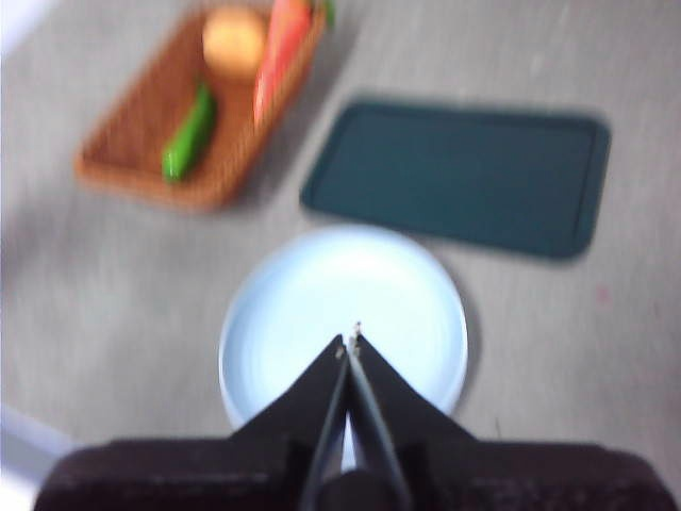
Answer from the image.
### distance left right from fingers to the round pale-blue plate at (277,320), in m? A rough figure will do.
0.06 meters to the left.

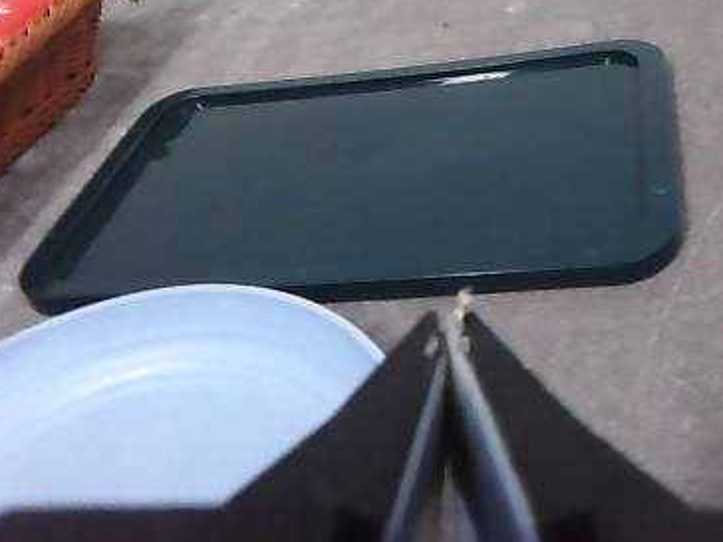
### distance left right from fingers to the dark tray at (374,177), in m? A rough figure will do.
0.03 meters to the left.

